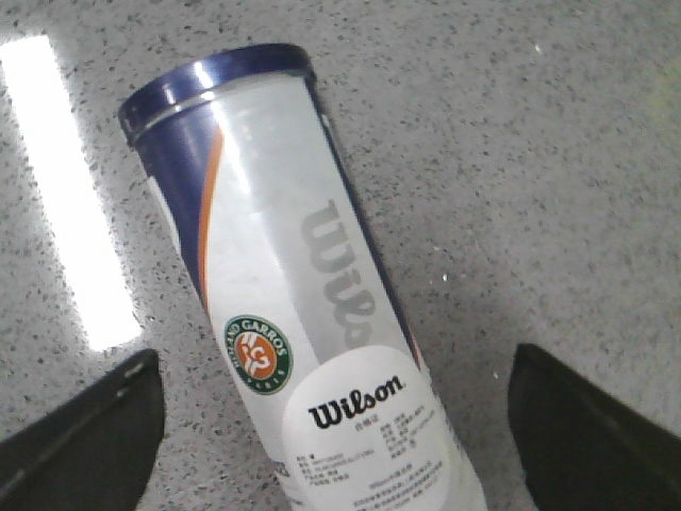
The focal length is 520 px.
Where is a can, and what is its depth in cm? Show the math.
Position in the image: (228, 132)
Opposite edges: (216, 335), (382, 268)
Apparent size = sqrt((382 - 216)**2 + (335 - 268)**2) = 179 px
True size ~ 6.6 cm
Distance = focal length * true size / apparent size = 520 * 6.6 / 179 = 19.2 cm
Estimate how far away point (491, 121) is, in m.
0.275
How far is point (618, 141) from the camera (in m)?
0.292
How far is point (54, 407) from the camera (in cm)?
22.8
